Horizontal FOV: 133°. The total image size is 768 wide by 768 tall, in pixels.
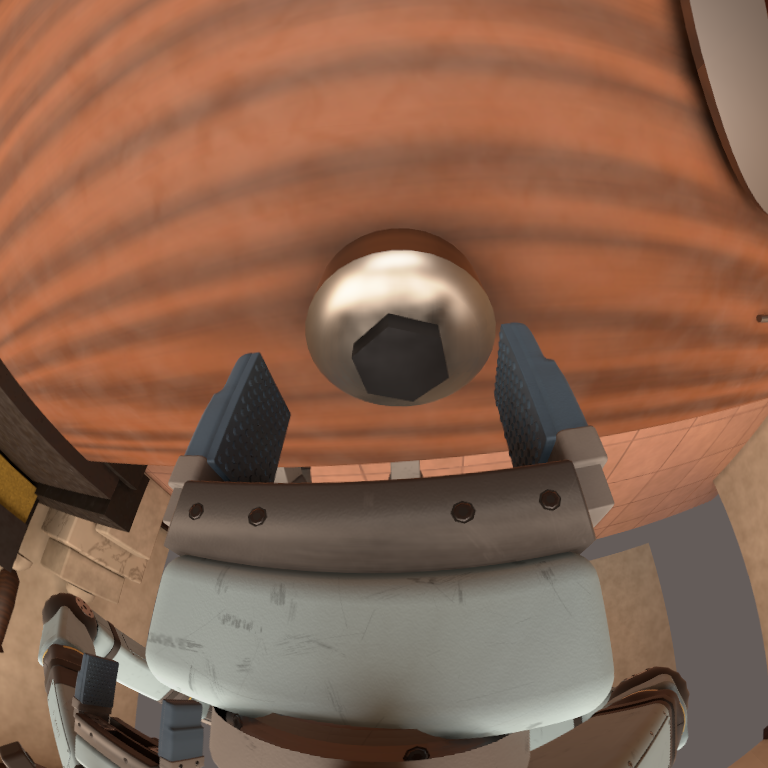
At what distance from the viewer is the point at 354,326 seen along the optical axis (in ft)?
0.502

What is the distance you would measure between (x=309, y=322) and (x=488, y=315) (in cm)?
8.9

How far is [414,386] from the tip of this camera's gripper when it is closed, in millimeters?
32

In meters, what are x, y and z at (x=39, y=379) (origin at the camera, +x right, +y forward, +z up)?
(-0.417, 0.245, 0.005)

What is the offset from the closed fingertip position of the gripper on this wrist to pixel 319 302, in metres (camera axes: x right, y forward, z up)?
(-0.030, 0.020, 0.035)

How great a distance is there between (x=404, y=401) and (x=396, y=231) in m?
0.093

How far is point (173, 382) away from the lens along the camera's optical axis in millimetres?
243

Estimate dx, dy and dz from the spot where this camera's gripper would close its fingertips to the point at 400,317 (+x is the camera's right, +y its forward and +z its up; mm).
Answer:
(8, 16, 26)

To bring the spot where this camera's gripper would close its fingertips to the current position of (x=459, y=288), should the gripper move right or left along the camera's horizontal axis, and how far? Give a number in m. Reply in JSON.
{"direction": "right", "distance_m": 0.034}

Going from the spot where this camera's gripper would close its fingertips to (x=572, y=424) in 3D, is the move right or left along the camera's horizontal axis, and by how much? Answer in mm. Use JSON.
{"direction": "right", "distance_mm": 49}

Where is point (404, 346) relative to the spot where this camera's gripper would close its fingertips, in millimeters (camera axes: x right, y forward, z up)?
(10, 13, 12)

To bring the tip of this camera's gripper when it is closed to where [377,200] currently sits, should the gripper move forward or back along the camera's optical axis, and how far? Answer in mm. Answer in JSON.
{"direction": "forward", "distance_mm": 19}

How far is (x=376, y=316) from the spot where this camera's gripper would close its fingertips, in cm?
3.2

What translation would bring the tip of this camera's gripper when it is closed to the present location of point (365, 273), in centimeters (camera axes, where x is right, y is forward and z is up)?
(-0.7, 0.7, 4.4)

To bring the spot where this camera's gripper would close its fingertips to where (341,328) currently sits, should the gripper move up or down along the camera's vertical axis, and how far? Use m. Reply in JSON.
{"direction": "up", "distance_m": 0.022}

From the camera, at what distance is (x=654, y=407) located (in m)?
0.254

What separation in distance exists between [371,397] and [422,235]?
9.2cm

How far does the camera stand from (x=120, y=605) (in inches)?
73.71

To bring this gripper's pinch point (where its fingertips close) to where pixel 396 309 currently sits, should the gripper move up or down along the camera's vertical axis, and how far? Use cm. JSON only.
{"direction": "up", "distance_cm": 2.9}

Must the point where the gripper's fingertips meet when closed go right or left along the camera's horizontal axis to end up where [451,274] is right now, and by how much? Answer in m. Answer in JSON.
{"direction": "right", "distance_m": 0.030}
